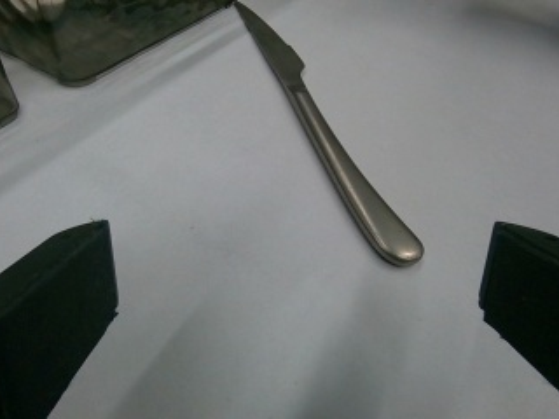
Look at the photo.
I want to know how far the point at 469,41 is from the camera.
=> 29 cm
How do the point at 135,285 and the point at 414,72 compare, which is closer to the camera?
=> The point at 135,285
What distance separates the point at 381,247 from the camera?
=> 15 cm
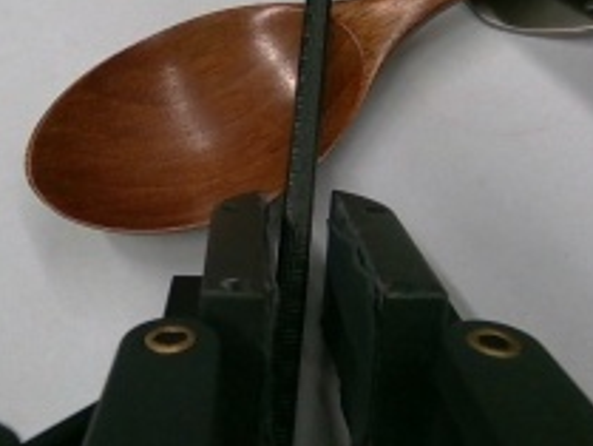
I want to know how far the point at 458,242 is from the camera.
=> 12 cm
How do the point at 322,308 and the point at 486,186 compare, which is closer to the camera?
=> The point at 322,308
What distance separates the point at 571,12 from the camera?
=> 13 cm
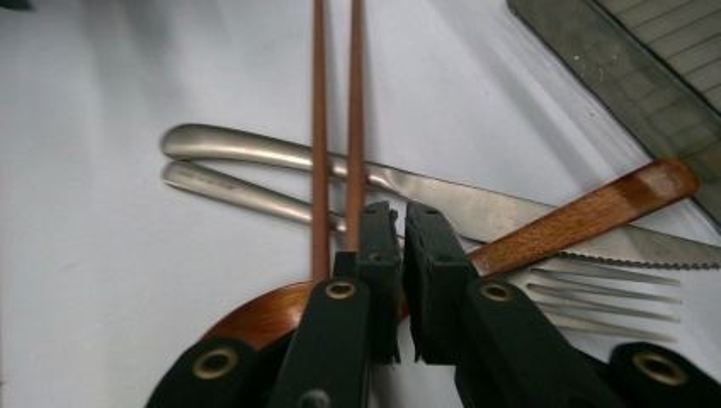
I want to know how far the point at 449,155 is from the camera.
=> 15 cm
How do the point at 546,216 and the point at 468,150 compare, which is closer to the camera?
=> The point at 546,216
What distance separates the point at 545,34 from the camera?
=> 16 cm
